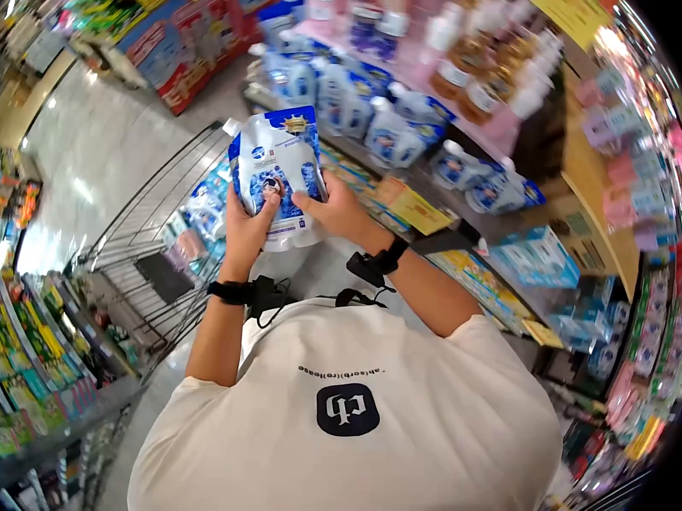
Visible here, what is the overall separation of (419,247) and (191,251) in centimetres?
88.7

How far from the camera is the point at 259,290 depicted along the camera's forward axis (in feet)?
1.337

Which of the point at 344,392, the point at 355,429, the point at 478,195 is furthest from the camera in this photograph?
the point at 478,195

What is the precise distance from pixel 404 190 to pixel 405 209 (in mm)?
88

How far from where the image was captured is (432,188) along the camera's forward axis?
0.661 metres

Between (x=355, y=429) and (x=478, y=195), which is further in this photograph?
(x=478, y=195)

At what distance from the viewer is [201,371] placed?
344mm

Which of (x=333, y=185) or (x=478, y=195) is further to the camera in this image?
(x=478, y=195)

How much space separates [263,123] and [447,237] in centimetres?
60.9

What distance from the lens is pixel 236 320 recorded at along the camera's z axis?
392 mm

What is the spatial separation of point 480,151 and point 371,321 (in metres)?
0.432

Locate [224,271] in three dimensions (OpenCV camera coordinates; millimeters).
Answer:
(-181, 26, 380)

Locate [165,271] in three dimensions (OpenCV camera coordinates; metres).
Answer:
(-0.672, 0.063, 0.841)

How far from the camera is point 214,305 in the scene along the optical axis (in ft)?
1.198

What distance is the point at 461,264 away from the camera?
2.929 feet

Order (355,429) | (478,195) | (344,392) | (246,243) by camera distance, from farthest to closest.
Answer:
(478,195), (246,243), (344,392), (355,429)

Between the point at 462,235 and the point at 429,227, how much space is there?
0.101m

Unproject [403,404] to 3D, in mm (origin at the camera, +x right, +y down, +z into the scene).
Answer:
(63, 141, 215)

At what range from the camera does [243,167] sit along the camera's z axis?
1.212 ft

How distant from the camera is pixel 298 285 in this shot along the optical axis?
142.6 centimetres

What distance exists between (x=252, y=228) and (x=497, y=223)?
64.9 centimetres

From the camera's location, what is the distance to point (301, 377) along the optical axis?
0.859 feet

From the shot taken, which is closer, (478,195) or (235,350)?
(235,350)
